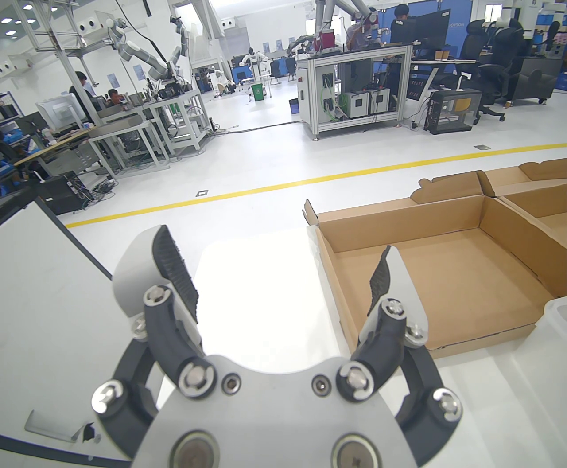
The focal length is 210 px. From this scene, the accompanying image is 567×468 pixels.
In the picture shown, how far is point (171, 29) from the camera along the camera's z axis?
3.756 m

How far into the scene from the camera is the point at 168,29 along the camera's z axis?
3.771m

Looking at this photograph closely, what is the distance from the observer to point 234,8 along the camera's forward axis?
4693 mm

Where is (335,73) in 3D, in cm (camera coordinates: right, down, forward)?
(84.0, -226.8, 285.2)

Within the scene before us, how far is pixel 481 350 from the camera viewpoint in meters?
0.235

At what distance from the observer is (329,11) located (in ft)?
7.843

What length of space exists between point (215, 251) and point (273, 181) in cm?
187.7

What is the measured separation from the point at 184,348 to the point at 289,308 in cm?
28.0

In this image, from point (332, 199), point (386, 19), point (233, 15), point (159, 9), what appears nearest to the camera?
point (332, 199)

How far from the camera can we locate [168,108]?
129.44 inches

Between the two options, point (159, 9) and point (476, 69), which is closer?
point (476, 69)

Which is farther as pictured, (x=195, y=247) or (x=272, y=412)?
(x=195, y=247)

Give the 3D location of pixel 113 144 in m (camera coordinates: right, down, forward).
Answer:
(-2.682, -1.528, 3.372)

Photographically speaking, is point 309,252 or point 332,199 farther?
point 332,199

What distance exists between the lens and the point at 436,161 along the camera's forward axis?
199.3cm

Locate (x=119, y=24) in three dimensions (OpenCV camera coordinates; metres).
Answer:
(-2.022, -2.748, 2.452)

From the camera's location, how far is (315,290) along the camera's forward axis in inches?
13.77

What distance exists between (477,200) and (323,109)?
116.28 inches

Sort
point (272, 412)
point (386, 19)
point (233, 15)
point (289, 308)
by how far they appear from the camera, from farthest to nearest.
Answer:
1. point (233, 15)
2. point (386, 19)
3. point (289, 308)
4. point (272, 412)

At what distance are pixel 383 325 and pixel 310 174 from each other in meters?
2.250

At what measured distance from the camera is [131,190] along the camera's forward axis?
2.771 meters

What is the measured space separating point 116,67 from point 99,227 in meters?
3.907

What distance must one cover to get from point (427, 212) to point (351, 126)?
3.204m
